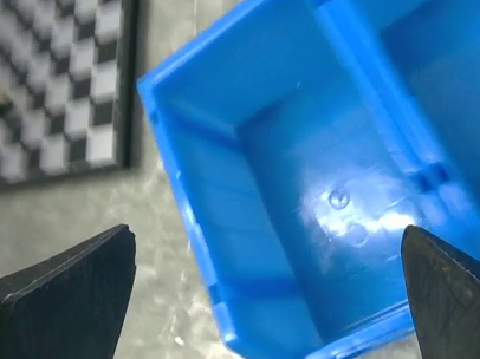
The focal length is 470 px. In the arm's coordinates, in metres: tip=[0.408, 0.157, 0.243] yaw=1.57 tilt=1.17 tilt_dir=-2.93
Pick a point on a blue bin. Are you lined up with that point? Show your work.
Blue bin: pixel (442, 73)
Where the gripper would land if lowered vertically: (413, 269)
Error right in the picture ≈ 0.033 m
Error up in the picture ≈ 0.146 m
Picture right, in the arm's axes = (cos(yaw), sin(yaw)) = (cos(1.57), sin(1.57)) = (0.001, 1.000)
Picture up, in the arm's axes = (-sin(yaw), cos(yaw)) = (-1.000, 0.001)
Move = error right × picture right + error up × picture up = 0.033 × (0.001, 1.000) + 0.146 × (-1.000, 0.001) = (-0.146, 0.033) m
Target = tip + move = (0.408, 0.157) + (-0.146, 0.033) = (0.262, 0.190) m
Length of the move = √((-0.146)² + 0.033²) = 0.150 m
Lined up (within 0.02 m)? 0.150 ≥ 0.02, so no
